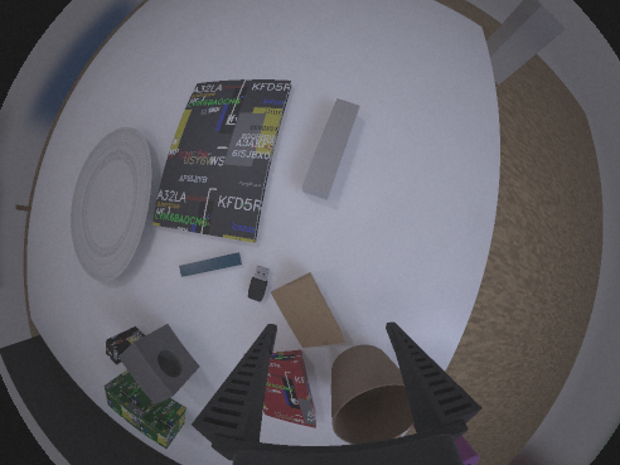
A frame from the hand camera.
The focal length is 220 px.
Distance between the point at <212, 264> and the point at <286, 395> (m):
0.157
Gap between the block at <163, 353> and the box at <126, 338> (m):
0.009
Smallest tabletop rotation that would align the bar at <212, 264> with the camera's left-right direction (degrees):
12
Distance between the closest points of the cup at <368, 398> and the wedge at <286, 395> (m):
0.024
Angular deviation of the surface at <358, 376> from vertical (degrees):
3
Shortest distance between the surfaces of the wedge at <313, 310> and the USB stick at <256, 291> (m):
0.005
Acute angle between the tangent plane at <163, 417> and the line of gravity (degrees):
0
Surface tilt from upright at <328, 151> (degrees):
90
